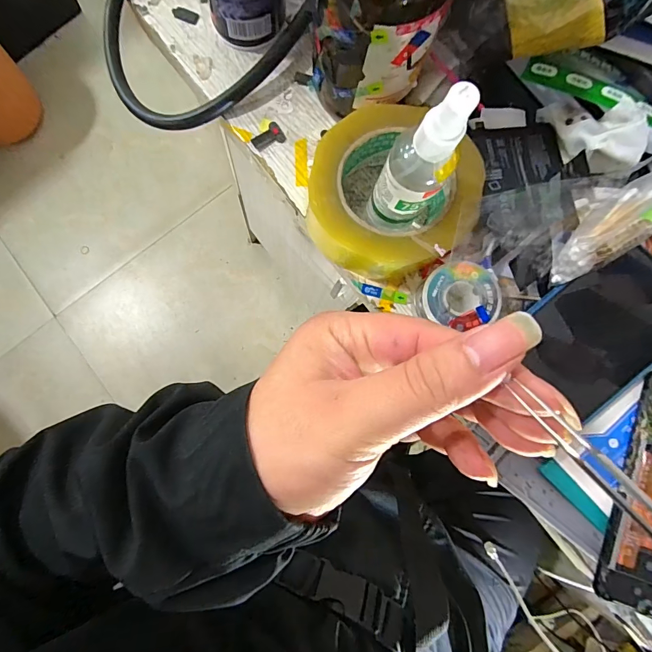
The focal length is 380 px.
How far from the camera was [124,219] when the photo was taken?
1.04 m

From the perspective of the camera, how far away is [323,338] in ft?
0.52

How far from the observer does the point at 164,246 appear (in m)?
1.05

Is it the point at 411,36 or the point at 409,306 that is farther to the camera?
the point at 409,306

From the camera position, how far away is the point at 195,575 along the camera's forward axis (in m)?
0.16

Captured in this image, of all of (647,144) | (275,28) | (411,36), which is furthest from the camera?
(275,28)

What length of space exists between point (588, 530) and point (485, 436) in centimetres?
9.3

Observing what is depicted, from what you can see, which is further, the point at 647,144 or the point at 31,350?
the point at 31,350

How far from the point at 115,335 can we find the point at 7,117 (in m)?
0.69

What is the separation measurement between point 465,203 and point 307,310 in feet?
2.57

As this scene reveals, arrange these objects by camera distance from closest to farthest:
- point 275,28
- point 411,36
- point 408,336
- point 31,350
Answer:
point 408,336 < point 411,36 < point 275,28 < point 31,350

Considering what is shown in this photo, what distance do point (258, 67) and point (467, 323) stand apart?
26.6 cm

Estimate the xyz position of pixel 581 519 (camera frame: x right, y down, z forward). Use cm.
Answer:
(17.9, 13.8, 30.2)

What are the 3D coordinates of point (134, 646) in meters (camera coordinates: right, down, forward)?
(-0.097, 0.160, 0.181)

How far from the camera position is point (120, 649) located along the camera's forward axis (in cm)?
17.5

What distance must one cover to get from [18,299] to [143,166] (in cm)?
52.1

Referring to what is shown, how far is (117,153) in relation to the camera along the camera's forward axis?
1061mm

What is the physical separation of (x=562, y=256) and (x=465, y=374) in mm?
219

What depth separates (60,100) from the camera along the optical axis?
1.06 meters

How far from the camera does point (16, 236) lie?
1.00 m

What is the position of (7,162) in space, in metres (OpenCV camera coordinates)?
(-0.962, -0.493, 1.040)

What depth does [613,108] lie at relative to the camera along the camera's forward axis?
0.29 metres

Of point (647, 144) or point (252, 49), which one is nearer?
point (647, 144)
